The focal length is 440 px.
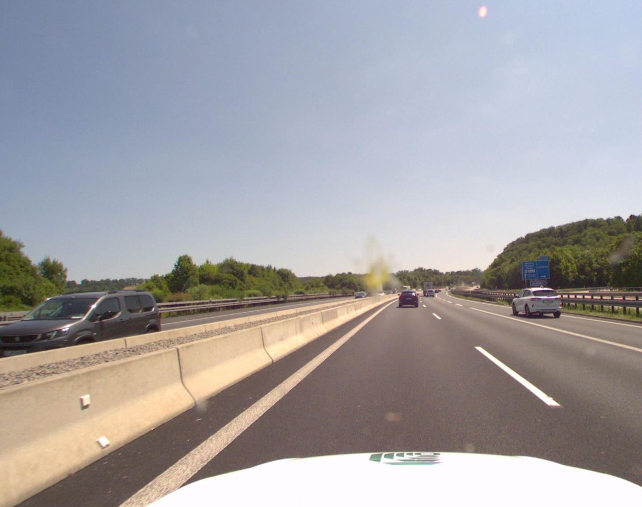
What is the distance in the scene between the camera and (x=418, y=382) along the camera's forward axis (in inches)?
272

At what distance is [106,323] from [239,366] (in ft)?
19.8

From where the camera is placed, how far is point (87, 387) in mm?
4633

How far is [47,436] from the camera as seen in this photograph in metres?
4.11

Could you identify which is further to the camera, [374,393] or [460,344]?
[460,344]

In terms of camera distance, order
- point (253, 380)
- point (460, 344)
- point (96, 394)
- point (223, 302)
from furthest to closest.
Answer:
point (223, 302) > point (460, 344) > point (253, 380) > point (96, 394)

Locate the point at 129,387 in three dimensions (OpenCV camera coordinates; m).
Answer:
(-2.06, 1.49, 5.21)

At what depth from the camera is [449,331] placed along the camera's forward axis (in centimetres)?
1562

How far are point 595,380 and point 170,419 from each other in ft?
20.9

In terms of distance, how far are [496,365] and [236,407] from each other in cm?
516

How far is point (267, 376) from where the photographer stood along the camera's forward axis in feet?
26.9

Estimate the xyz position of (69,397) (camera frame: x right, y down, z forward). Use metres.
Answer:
(-2.24, 1.32, 4.38)

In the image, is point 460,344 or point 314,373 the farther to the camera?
point 460,344

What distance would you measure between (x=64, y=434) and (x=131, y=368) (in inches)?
45.0

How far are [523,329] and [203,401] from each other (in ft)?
43.2

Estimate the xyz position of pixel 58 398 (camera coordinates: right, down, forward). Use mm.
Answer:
(-2256, 1286, 4251)

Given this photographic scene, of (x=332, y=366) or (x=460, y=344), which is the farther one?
(x=460, y=344)

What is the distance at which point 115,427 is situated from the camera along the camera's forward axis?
15.7 feet

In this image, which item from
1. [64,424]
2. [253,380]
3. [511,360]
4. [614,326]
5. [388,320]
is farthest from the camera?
[388,320]

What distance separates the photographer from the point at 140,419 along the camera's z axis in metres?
5.05

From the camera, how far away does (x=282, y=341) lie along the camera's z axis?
1119cm

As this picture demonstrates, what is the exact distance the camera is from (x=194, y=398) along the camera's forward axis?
625 cm

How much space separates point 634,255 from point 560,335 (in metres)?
53.0
